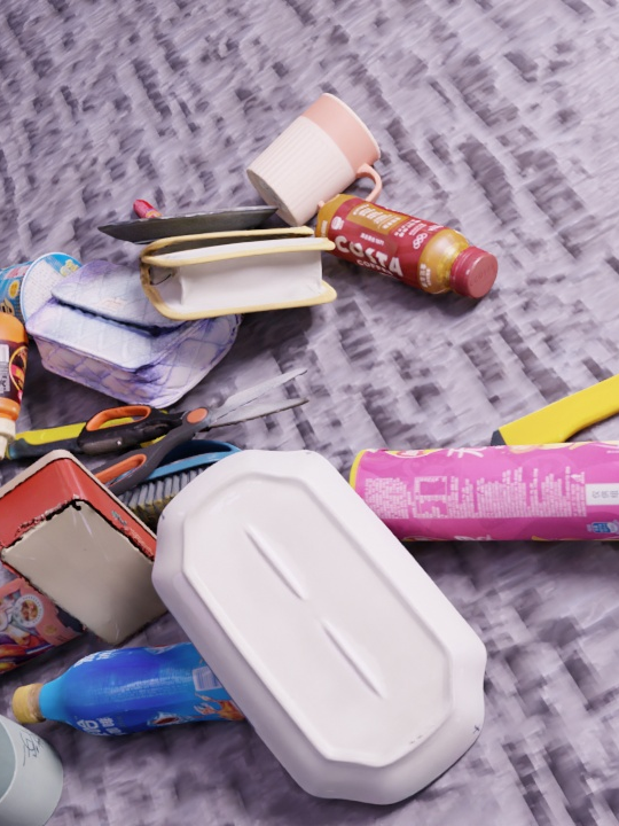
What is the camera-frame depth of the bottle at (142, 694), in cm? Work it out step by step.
Edge pixels: (12, 706), (218, 679)
True size across the view ≈ 15.9 cm
Size in pixels = √((218 - 12)² + (706 - 679)²) = 208 px
Focal length ≈ 1050 px
Distance from the camera = focal length · true size / size in pixels = 1050 · 15.9 / 208 = 80.3 cm
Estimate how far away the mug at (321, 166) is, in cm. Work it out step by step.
Edge pixels: (267, 204), (360, 118)
True size across the view ≈ 12.4 cm
Size in pixels = √((360 - 267)² + (204 - 118)²) = 127 px
Distance from the camera = focal length · true size / size in pixels = 1050 · 12.4 / 127 = 102.5 cm
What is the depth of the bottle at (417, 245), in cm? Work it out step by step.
Edge pixels: (317, 212), (494, 281)
True size across the view ≈ 16.8 cm
Size in pixels = √((494 - 317)² + (281 - 212)²) = 190 px
Distance from the camera = focal length · true size / size in pixels = 1050 · 16.8 / 190 = 92.8 cm
